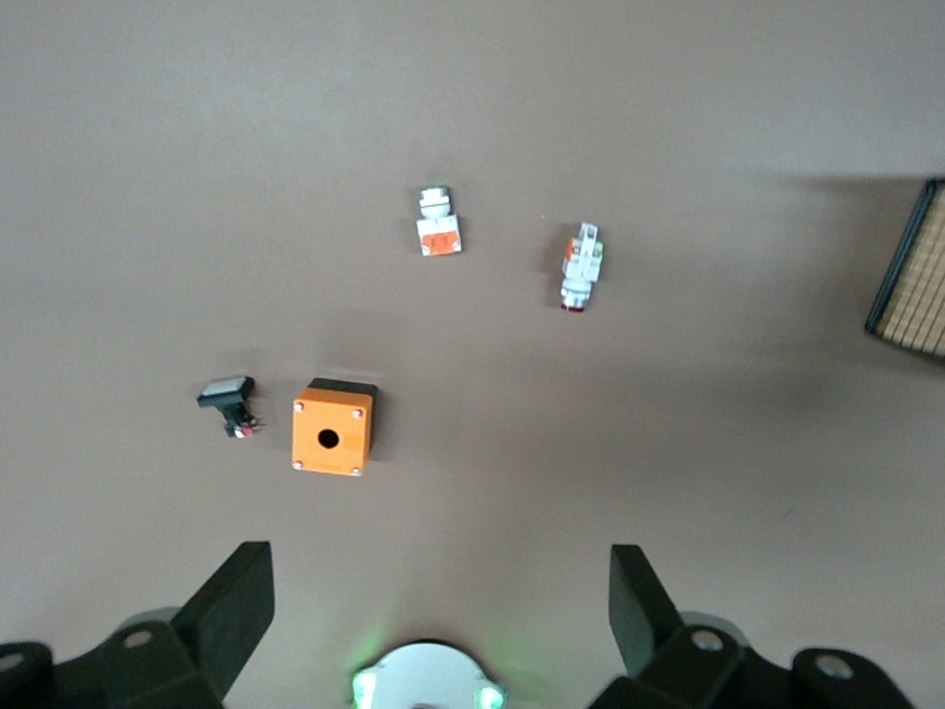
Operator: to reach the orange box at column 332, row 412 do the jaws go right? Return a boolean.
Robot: False
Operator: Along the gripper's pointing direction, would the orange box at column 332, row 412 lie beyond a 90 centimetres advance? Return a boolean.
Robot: False
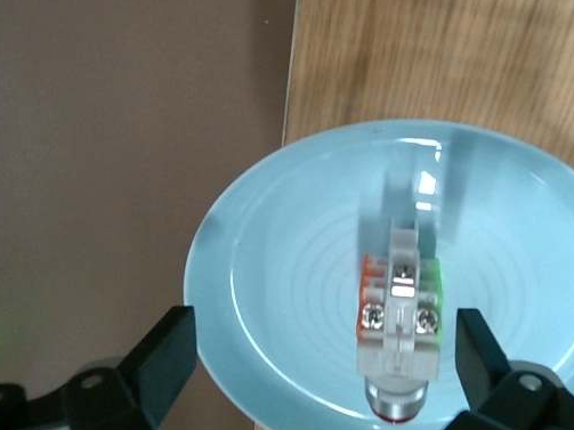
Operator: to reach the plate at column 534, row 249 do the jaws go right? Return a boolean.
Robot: True
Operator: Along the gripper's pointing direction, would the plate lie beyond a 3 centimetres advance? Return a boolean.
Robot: False
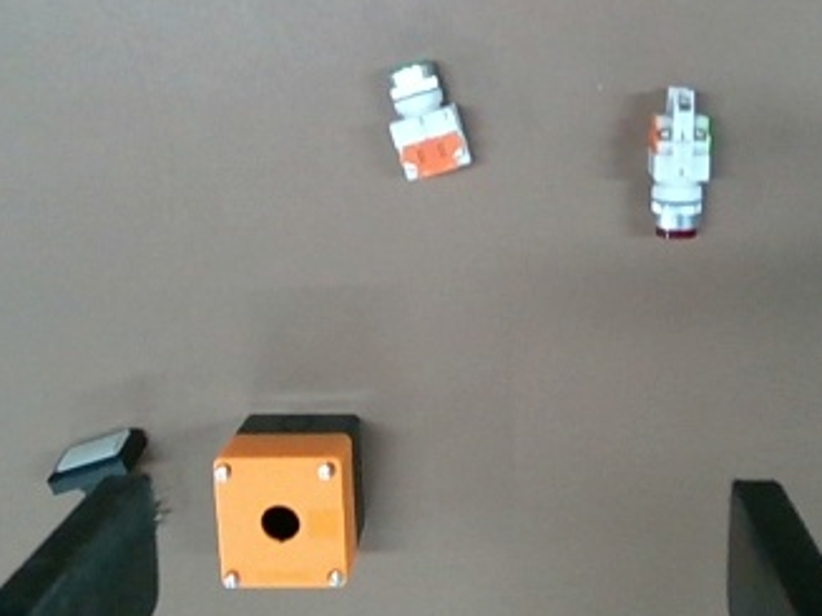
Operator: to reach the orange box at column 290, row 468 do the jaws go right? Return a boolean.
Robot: False
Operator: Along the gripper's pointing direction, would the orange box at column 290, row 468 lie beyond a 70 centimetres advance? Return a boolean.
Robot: False
